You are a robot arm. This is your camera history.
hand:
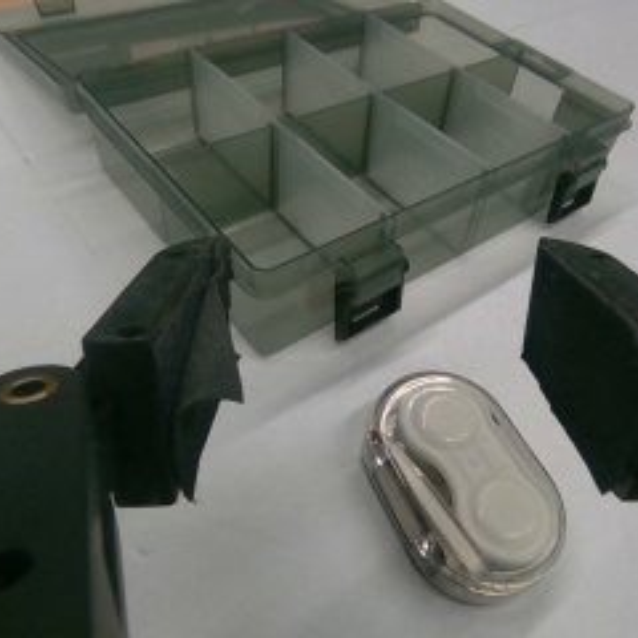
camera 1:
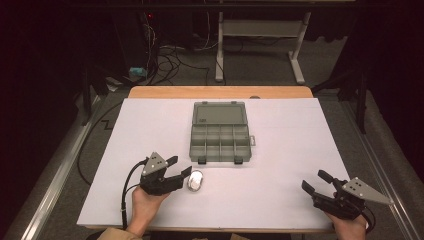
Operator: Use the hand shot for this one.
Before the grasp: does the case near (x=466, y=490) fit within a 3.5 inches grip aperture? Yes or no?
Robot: Yes
